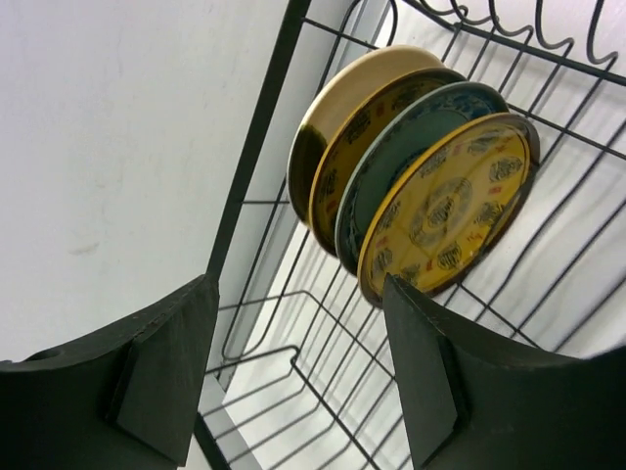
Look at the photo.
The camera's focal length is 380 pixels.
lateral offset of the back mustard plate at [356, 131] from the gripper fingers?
Right by 3.1cm
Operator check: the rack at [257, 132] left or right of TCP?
Left
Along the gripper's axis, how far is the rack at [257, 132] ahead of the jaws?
Approximately 14.0cm
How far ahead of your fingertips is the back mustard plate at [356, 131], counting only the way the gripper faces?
Approximately 10.8cm
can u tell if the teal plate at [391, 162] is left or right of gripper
Right
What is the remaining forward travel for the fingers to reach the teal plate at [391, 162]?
Approximately 9.4cm
